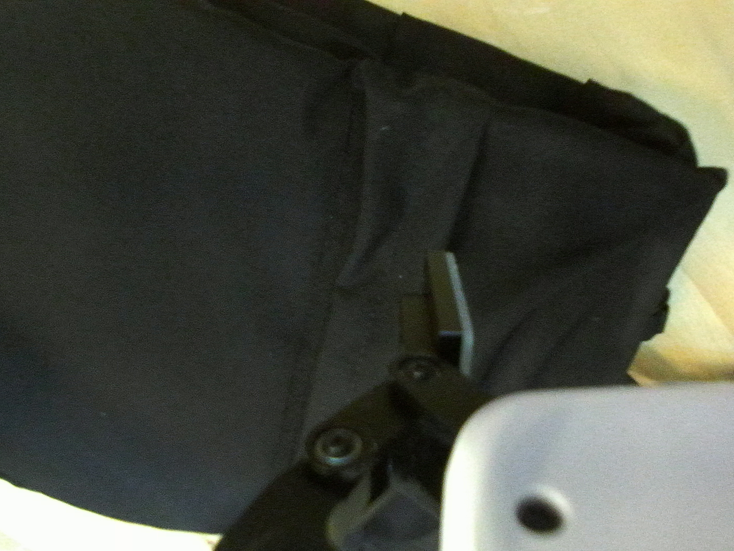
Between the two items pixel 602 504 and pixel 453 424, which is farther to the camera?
pixel 453 424

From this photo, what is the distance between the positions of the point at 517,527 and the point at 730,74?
1.208 feet

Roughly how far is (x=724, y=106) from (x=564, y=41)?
116mm

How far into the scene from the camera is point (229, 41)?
24.5cm

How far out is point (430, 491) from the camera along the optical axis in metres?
0.107

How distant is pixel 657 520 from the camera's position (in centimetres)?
6.2

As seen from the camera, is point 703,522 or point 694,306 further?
point 694,306

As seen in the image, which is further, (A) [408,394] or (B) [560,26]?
(B) [560,26]

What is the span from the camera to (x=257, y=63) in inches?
9.70

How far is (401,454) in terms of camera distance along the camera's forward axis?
0.101m

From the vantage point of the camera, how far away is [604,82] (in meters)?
0.322

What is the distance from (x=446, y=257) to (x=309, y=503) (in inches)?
2.71

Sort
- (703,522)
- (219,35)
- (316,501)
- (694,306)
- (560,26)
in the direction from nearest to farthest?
(703,522)
(316,501)
(219,35)
(560,26)
(694,306)

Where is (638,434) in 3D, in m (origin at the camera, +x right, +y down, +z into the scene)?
(0.037, 0.022, 0.072)

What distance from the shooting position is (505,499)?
0.218ft

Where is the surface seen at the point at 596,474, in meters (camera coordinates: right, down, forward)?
(0.029, 0.025, 0.067)

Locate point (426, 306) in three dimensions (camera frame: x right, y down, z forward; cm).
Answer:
(1.4, 0.7, 12.8)

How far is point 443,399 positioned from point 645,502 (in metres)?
0.039

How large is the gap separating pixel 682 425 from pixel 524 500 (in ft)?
0.085

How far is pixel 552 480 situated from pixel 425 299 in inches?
2.65

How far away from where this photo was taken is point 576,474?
68mm

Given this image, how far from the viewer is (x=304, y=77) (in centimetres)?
24.7

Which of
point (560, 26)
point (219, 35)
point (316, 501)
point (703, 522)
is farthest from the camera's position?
point (560, 26)
